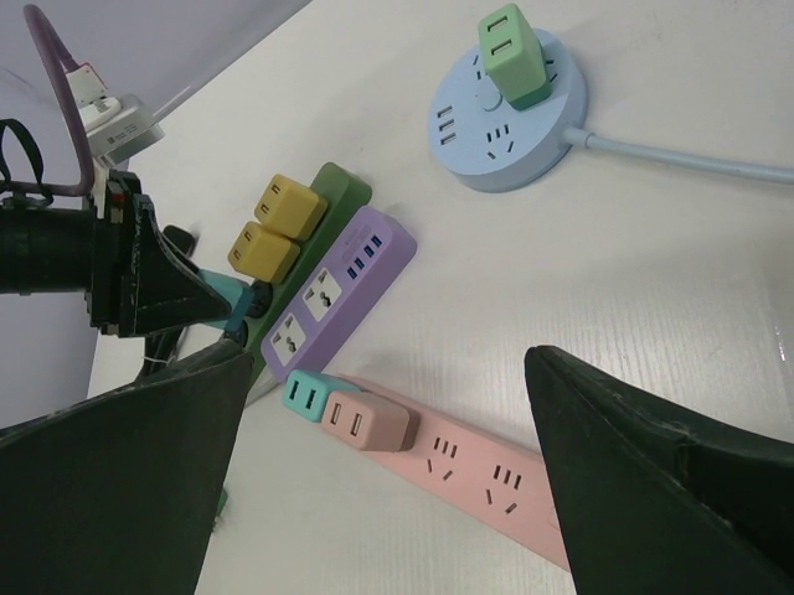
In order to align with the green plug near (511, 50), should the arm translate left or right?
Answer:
Right
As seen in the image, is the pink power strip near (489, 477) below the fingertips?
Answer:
Yes
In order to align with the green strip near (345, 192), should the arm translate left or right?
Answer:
Left
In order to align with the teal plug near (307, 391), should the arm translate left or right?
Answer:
Left
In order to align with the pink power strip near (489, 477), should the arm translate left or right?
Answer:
Right
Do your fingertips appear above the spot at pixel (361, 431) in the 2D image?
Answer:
Yes
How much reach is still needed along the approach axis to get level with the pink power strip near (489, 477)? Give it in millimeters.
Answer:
13 millimeters
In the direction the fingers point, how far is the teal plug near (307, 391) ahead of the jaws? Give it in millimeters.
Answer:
68 millimeters
